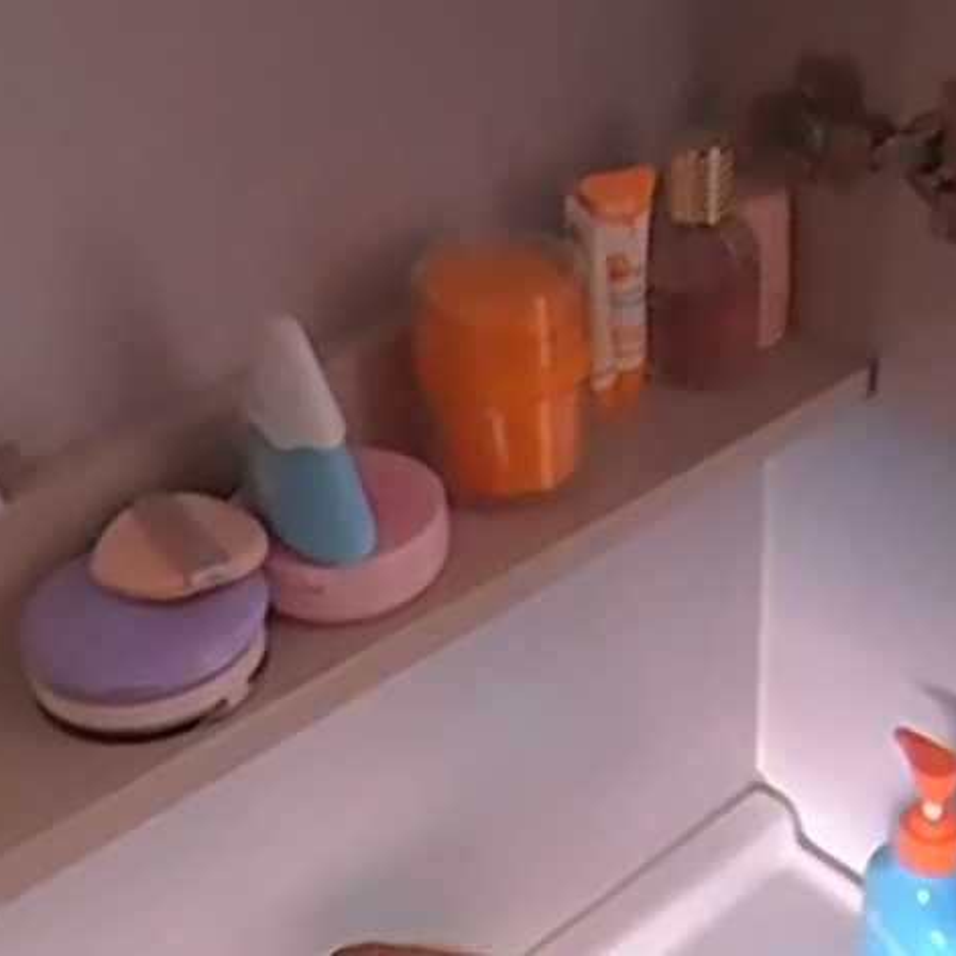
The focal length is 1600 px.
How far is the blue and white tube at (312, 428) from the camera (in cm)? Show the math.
Edges: (270, 316), (347, 565)
Actual size ≈ 8.2 cm
Size in pixels = √((347 − 270)² + (565 − 316)²) = 261 px
Depth = focal length × actual size ÷ size in pixels = 1600 × 8.2 ÷ 261 = 50.3 cm
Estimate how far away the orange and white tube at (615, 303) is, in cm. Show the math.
Edges: (614, 169), (601, 411)
Actual size ≈ 9.5 cm
Size in pixels = √((614 − 601)² + (411 − 169)²) = 242 px
Depth = focal length × actual size ÷ size in pixels = 1600 × 9.5 ÷ 242 = 62.8 cm
